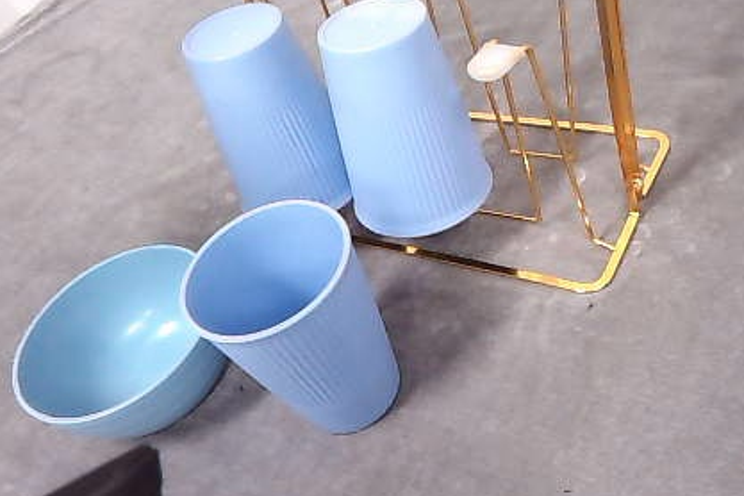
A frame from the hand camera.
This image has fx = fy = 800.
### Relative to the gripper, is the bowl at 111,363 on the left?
Yes

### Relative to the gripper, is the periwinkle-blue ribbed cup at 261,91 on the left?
Yes

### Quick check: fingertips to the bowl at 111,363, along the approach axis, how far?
Still 333 millimetres.

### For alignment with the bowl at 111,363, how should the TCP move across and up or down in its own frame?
Shift 209 millimetres to the left and 154 millimetres down.

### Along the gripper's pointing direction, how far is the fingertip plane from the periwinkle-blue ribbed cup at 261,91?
About 329 millimetres.

